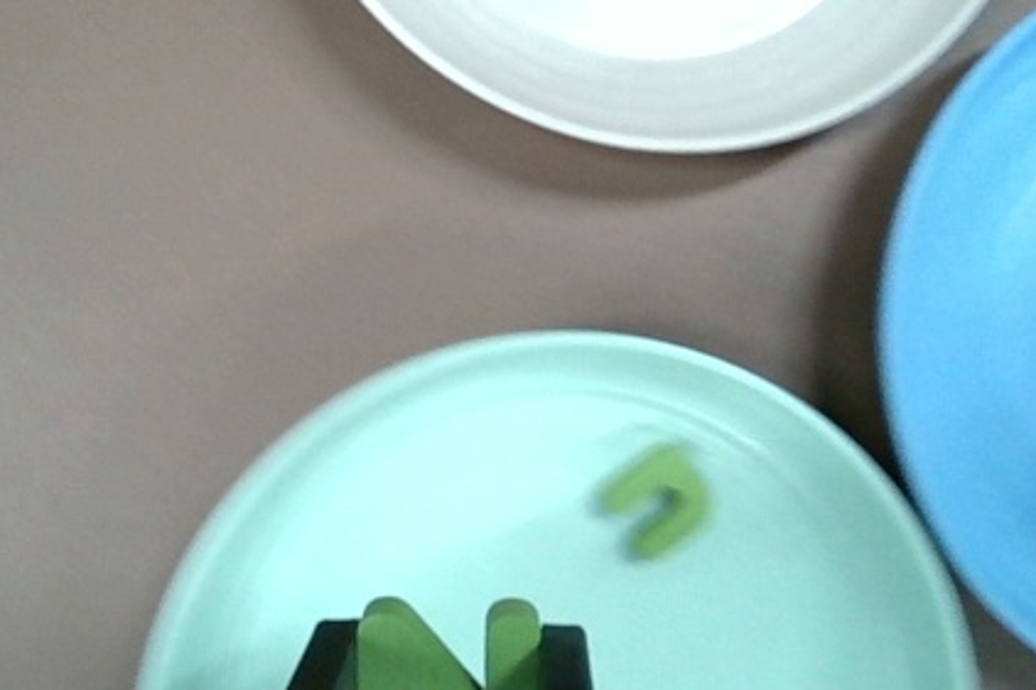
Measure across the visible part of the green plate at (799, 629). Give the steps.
Actual size ~ 18.1 cm
Edges: (198, 537), (960, 617)
Size in the image = sqrt((960 - 198)**2 + (617 - 537)**2) = 766 px
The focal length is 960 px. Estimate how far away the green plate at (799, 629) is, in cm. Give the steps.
Distance = focal length * actual size / size in the image = 960 * 18.1 / 766 = 22.7 cm
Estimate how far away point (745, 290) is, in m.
0.26
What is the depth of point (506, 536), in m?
0.24
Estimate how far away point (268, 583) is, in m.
0.23
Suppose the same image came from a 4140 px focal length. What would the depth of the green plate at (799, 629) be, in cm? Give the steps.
Distance = focal length * actual size / size in the image = 4140 * 18.1 / 766 = 97.8 cm
